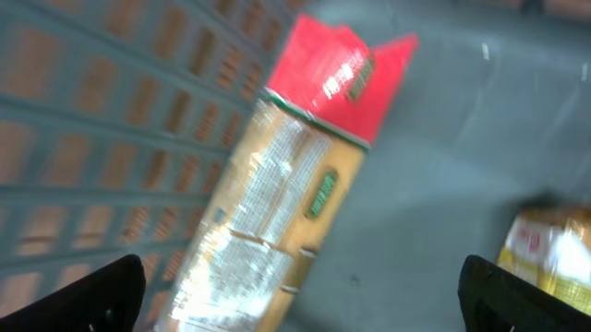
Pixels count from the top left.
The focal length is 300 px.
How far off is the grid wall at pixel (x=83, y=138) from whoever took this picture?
13.3 cm.
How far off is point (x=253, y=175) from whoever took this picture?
17.6 cm.
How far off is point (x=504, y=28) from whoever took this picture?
17.1 cm.
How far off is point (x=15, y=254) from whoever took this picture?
13.1 cm.
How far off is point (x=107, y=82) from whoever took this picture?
13.1 cm.
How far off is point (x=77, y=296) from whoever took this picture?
6.7 cm.
